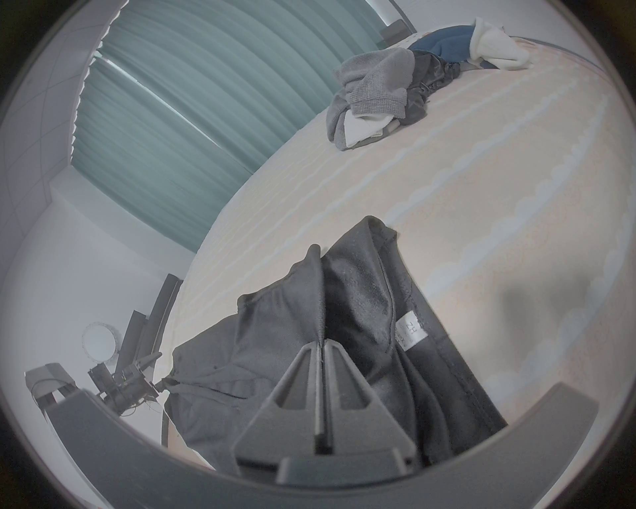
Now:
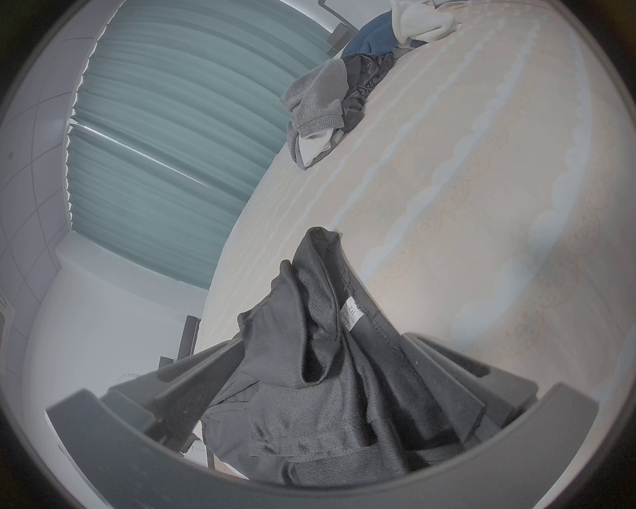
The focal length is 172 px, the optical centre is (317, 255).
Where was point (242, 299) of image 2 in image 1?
[240, 274]
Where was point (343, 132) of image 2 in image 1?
[399, 124]
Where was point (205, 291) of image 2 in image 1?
[191, 253]
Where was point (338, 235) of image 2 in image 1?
[396, 234]
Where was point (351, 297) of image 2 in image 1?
[411, 312]
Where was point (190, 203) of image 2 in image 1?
[196, 159]
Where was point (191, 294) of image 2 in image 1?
[177, 253]
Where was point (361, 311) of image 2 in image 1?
[424, 331]
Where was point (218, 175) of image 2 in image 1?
[232, 137]
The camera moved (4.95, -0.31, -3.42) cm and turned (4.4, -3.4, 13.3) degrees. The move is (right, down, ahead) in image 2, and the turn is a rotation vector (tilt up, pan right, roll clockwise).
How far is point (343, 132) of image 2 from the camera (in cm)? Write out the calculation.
In image 1: (399, 124)
Lens distortion: too large to triangulate
Depth by eye ≈ 26.1 cm
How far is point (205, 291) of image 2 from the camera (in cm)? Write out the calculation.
In image 1: (191, 253)
Lens distortion: too large to triangulate
Depth by eye ≈ 231.5 cm
